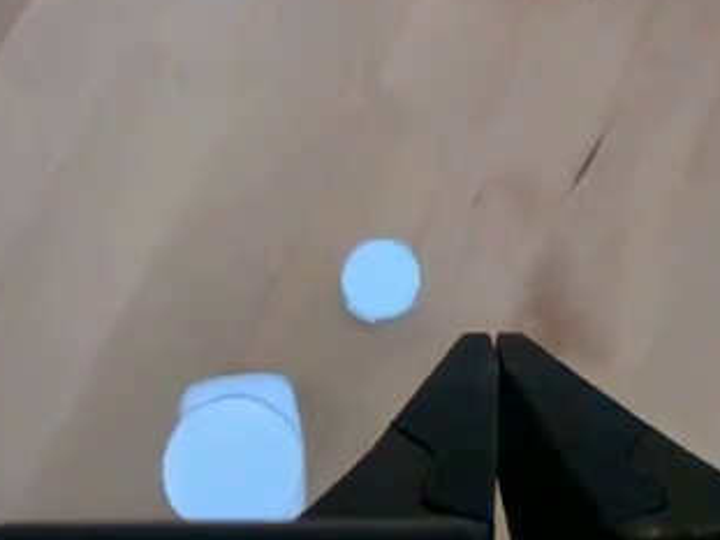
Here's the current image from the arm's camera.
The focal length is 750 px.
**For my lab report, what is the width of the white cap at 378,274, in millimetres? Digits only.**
25

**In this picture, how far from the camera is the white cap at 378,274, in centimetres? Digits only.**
25.0

